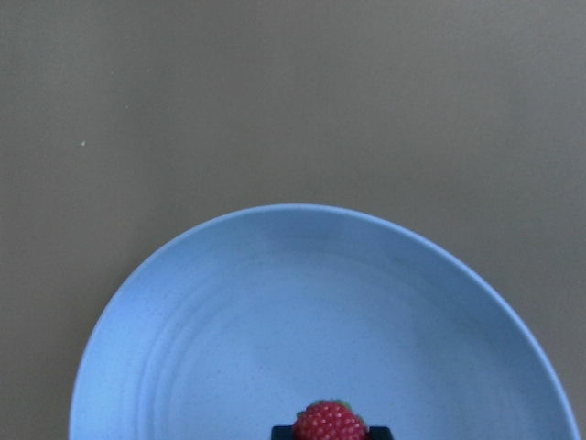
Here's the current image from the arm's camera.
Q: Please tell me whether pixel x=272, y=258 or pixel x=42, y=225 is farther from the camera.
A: Pixel x=42, y=225.
